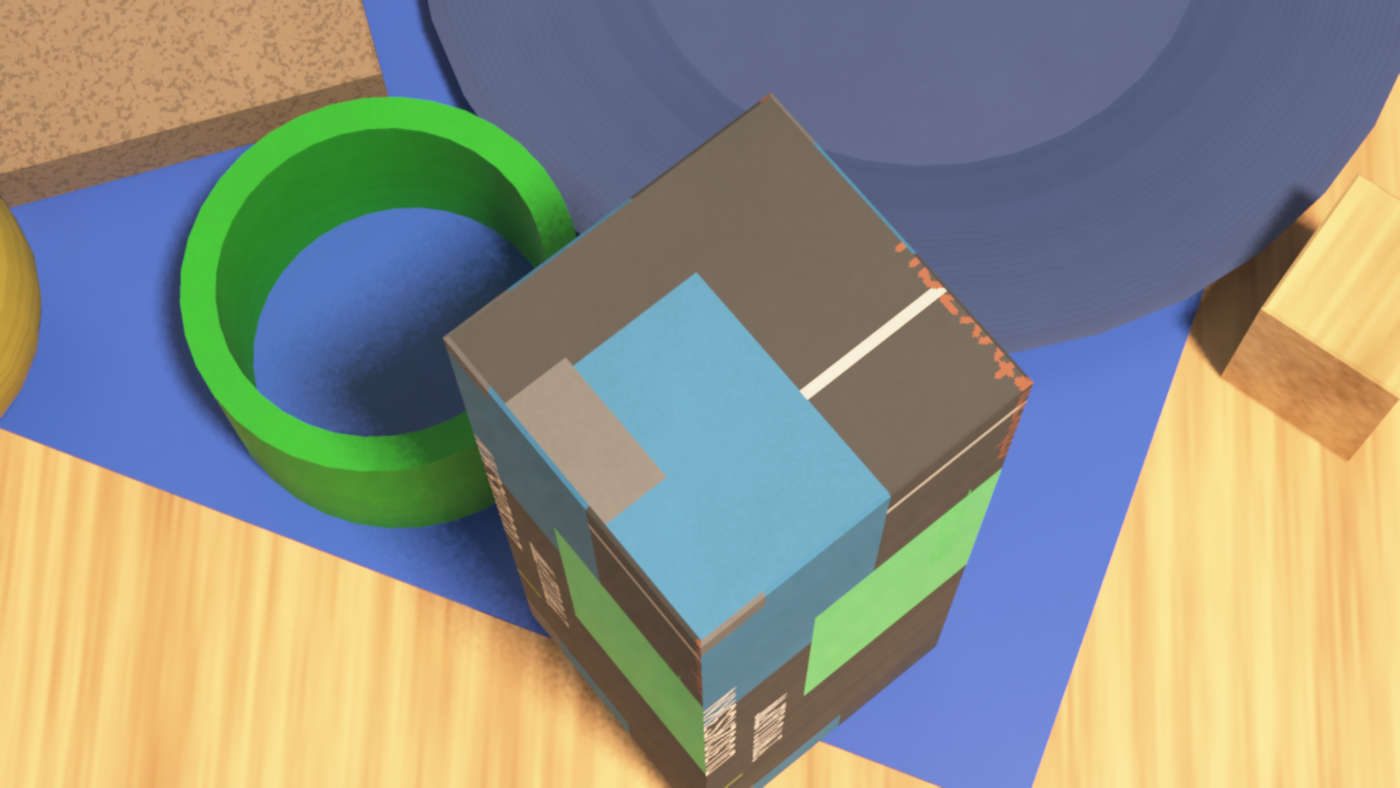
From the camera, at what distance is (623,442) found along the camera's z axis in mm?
394

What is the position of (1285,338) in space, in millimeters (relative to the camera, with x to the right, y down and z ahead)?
(135, -13, 563)

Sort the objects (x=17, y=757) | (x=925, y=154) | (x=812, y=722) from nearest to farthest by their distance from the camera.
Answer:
(x=812, y=722)
(x=17, y=757)
(x=925, y=154)

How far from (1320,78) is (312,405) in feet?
0.867

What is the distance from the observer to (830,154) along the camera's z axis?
2.028ft

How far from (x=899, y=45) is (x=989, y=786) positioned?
19.0 cm

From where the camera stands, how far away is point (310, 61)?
2.000ft

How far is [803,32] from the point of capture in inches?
24.78

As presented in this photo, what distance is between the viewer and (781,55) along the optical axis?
628 mm

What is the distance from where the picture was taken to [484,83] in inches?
24.18

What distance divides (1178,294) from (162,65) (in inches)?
10.11

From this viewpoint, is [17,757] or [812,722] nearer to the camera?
[812,722]

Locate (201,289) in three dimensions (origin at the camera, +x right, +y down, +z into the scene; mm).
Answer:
(-114, -24, 561)

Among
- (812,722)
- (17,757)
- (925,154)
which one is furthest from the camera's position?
(925,154)

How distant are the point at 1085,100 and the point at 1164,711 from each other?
0.513 ft

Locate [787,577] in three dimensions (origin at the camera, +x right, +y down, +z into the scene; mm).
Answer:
(14, 29, 387)

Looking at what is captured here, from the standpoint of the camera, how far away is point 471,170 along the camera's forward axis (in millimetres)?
585

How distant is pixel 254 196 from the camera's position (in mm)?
572

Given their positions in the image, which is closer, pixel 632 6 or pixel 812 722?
pixel 812 722

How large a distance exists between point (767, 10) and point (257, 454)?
0.175 m

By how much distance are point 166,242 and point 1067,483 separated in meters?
0.233

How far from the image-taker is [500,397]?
39.7cm
